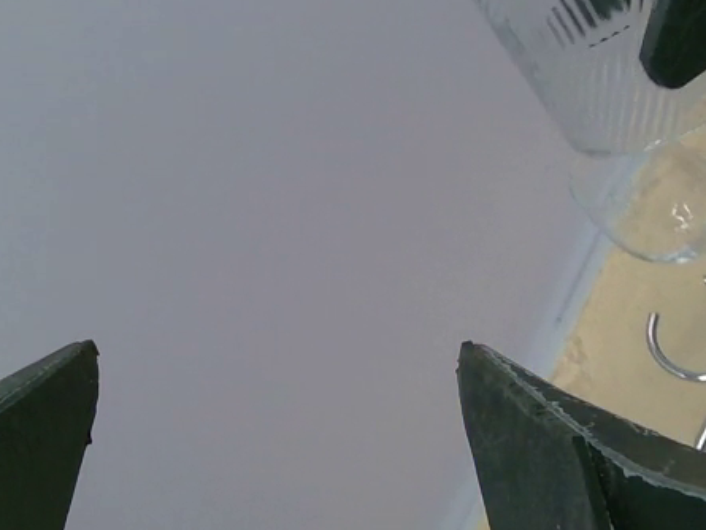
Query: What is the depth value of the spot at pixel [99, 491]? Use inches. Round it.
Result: Close to 20 in.
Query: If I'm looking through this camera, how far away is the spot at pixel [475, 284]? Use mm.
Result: Roughly 633 mm from the viewpoint.
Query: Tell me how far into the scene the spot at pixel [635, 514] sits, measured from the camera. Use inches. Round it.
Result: Approximately 3 in.
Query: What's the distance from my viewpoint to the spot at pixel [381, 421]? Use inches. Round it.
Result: 24 in.
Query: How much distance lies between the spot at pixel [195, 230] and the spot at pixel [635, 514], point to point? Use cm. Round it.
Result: Straight line: 47 cm.
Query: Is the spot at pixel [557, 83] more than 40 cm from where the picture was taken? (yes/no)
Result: no
